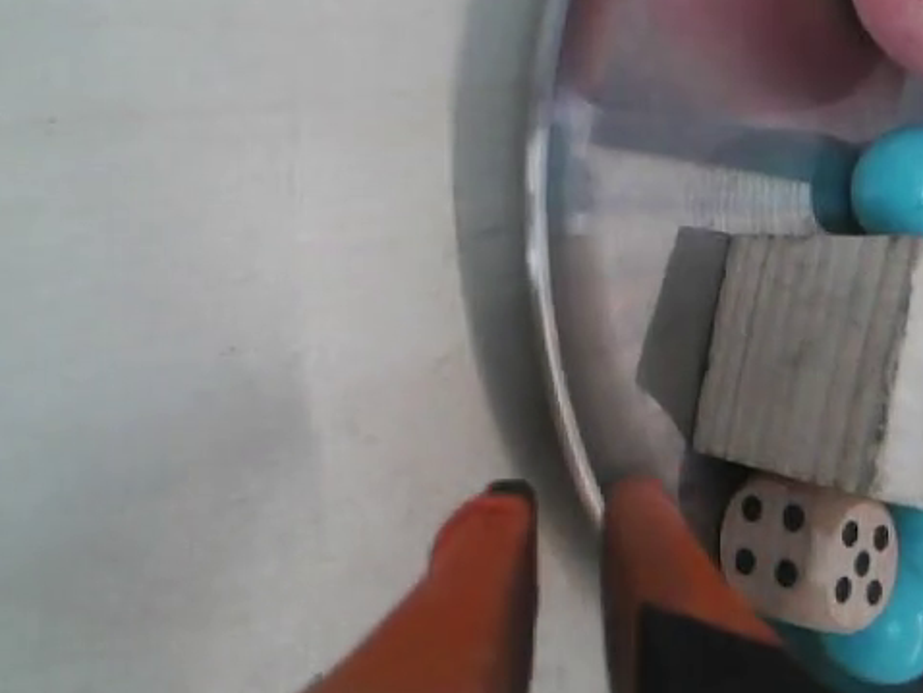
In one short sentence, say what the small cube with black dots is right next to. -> It is next to a wooden block.
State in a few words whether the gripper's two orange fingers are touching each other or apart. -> Apart, with a gap between them.
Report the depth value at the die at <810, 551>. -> 0.200 m.
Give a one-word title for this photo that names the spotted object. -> Die
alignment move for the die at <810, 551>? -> Right 0.049 m; down 0.048 m.
